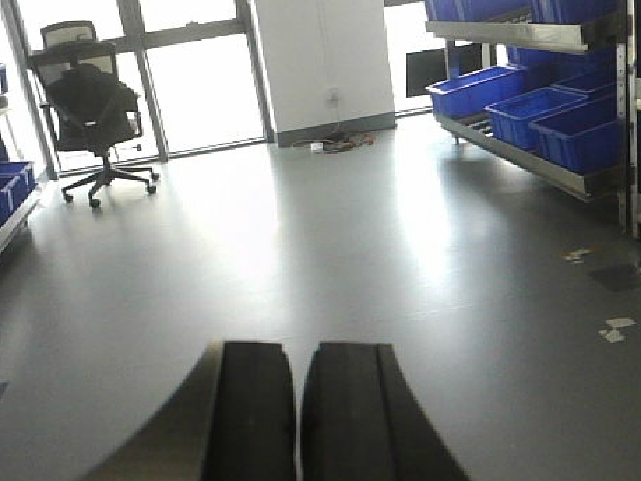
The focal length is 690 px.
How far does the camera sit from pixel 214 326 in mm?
2362

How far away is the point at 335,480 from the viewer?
0.084m

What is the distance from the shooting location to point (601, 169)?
262.8 centimetres

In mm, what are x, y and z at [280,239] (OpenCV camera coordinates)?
(-184, -3, 3124)

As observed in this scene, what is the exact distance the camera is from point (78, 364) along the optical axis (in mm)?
2245

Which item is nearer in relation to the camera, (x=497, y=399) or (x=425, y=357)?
(x=497, y=399)

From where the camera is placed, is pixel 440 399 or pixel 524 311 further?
pixel 524 311

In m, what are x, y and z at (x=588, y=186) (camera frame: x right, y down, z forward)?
(0.972, -0.197, 2.593)

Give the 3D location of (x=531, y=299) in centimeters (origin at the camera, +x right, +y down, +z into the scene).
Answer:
(65.9, 18.6, 222.3)

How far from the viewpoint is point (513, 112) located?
3.400 m

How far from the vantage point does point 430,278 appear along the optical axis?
98.13 inches

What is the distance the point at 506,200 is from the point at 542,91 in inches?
24.27

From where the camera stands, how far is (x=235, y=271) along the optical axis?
9.302ft

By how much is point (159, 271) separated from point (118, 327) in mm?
527

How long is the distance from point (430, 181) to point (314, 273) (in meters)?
1.217

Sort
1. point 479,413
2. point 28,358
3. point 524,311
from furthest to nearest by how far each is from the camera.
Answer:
1. point 28,358
2. point 524,311
3. point 479,413

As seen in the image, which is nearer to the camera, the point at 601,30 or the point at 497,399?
the point at 497,399

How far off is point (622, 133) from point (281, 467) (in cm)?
266.8

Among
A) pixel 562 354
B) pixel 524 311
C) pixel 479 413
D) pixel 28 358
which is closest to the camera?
pixel 479 413

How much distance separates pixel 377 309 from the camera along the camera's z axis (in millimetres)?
2316

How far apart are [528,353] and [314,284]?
2.924 ft

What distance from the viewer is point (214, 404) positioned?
9.7cm

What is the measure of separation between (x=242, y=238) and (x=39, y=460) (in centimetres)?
161.4
